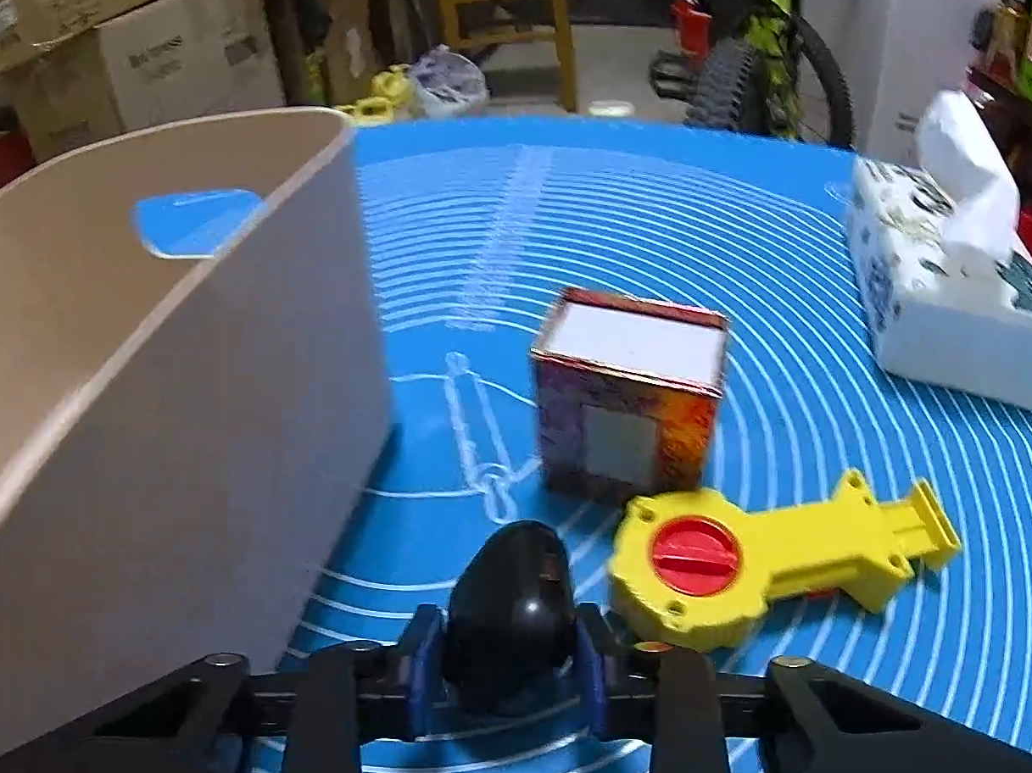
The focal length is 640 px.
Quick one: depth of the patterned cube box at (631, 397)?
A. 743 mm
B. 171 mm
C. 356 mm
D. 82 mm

B

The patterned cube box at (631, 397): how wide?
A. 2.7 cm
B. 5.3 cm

B

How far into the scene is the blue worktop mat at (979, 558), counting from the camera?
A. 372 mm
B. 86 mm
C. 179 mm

C

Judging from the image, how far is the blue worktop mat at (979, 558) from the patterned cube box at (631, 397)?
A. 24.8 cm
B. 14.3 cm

B

